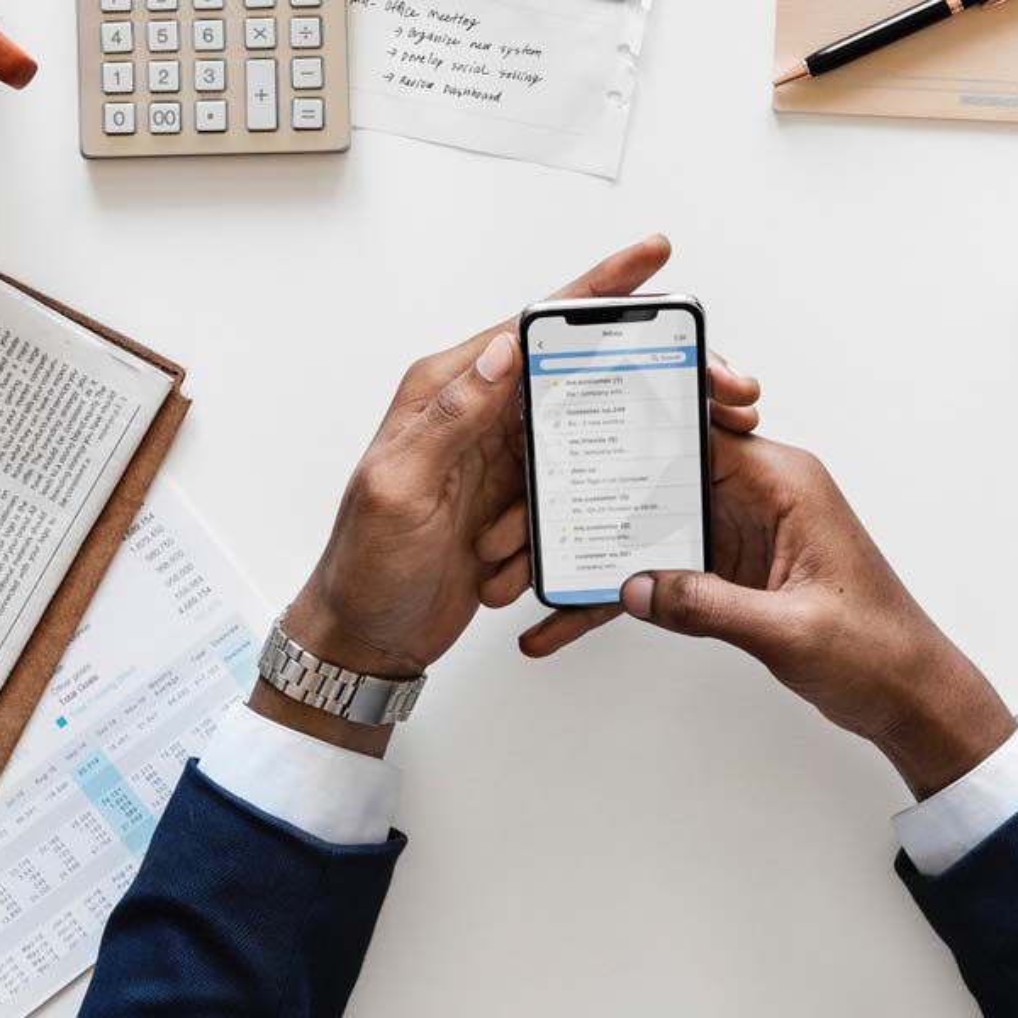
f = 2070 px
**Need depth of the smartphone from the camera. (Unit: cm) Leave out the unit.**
80.0

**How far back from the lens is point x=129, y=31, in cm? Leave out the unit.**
87.3

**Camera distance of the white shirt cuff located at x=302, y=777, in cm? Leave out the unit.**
84.0

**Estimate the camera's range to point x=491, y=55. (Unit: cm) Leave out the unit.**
88.8

